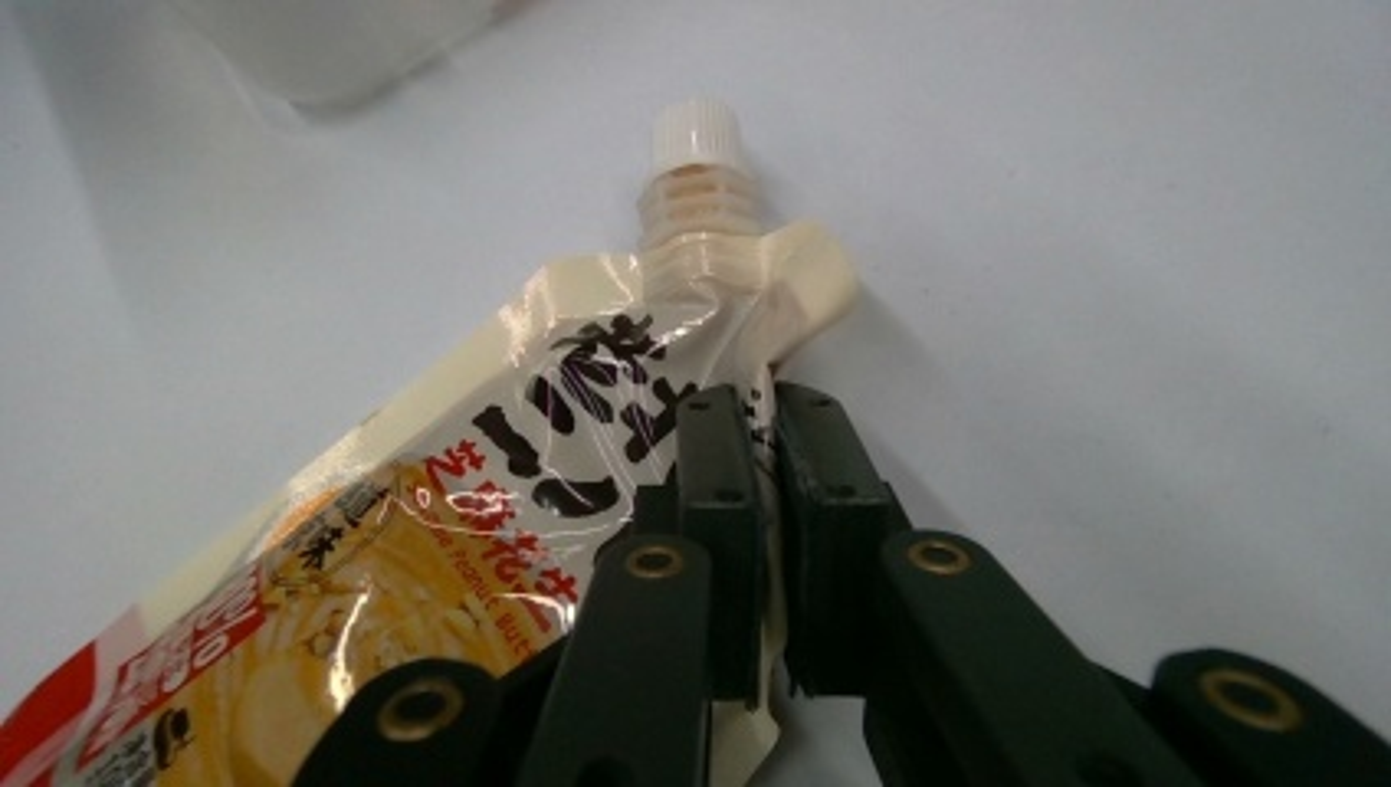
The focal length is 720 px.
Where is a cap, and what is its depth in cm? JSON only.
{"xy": [697, 122], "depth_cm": 11.3}
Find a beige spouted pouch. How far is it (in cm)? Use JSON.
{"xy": [411, 555], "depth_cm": 10.4}
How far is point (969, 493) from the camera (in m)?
0.111
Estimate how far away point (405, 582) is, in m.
0.103
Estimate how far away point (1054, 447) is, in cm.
11.2
